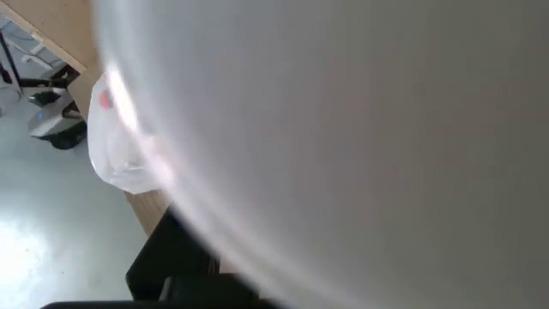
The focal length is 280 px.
Need the camera-distance difference: the spot at pixel <28, 21> minus the spot at pixel <151, 211>. Measure in mm. Roughly is fine.
=> 184
Between the spot at pixel <51, 129> and the spot at pixel <28, 21>, how far is it in mm? Roughly is fine.
=> 1187
How far back from the lens is the spot at pixel <37, 15> in mm? Roughly is fine.
=> 588
How much is the distance from the spot at pixel <37, 15> to the spot at pixel <21, 15> in mm? Roughly is fine.
=> 27
Am I right that the spot at pixel <81, 47> is closer to the camera than the spot at pixel <51, 129>, or not?
=> yep
what is distance between the spot at pixel <151, 211> and the spot at pixel <53, 116>
Measure in mm. Roughly is fine.
=> 1531
